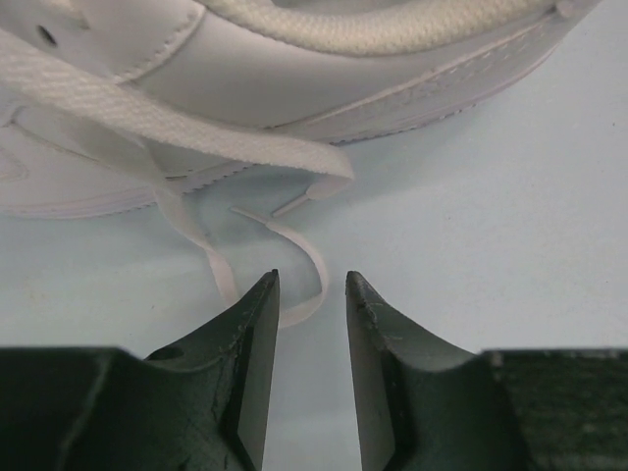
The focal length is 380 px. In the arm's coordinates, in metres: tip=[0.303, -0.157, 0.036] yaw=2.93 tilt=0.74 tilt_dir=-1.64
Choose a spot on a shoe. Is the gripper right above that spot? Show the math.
Shoe: pixel (138, 102)
Going straight down, the gripper lands at: (319, 269)
Offset right in the image ~ -0.023 m
Offset up in the image ~ 0.054 m
Image right, in the arm's axes = (cos(yaw), sin(yaw)) = (cos(2.93), sin(2.93)) = (-0.978, 0.210)
Image up, in the arm's axes = (-sin(yaw), cos(yaw)) = (-0.210, -0.978)
Move = offset right * image right + offset up * image up = -0.023 * (-0.978, 0.210) + 0.054 * (-0.210, -0.978) = (0.011, -0.058) m
Target = tip + move = (0.303, -0.157) + (0.011, -0.058) = (0.314, -0.215) m
Length of the move = sqrt(0.011**2 + (-0.058)**2) = 0.059 m
Lined up (within 0.02 m)? 0.059 >= 0.02, so no
